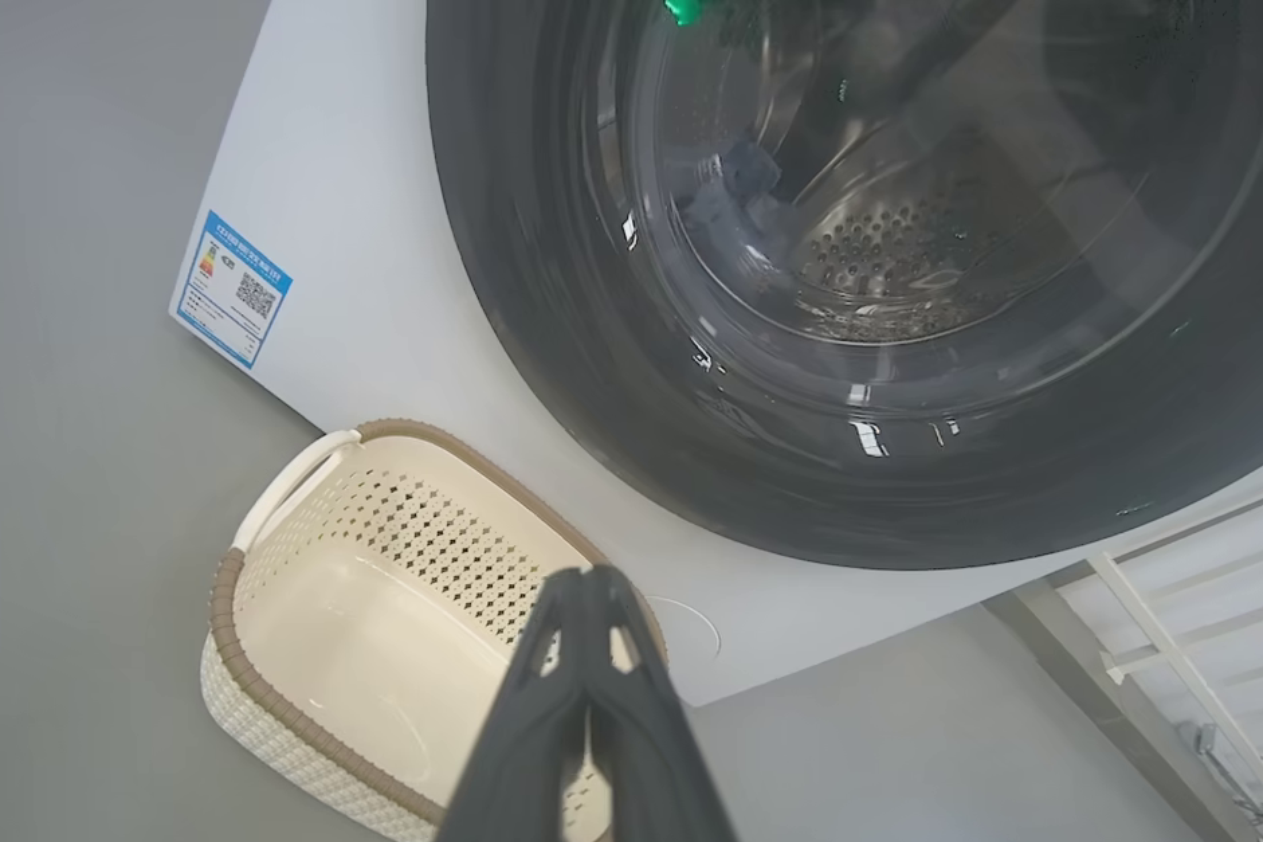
Input: Which edge of the photo, right or left, is the small blue label at 238,284 nearer to?
Output: Left
Input: Turning the photo upside down by flipping it top to bottom, on which side would the basket at 393,555 appear, right or left?
Output: Left
Input: Turn this picture through a full turn: is the white washing machine at 954,277 then on the right or left of it?
Output: Right
